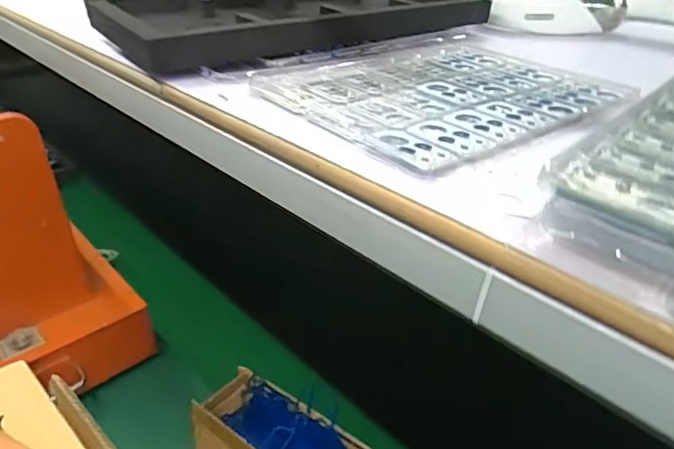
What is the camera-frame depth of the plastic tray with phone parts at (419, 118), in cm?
51.7
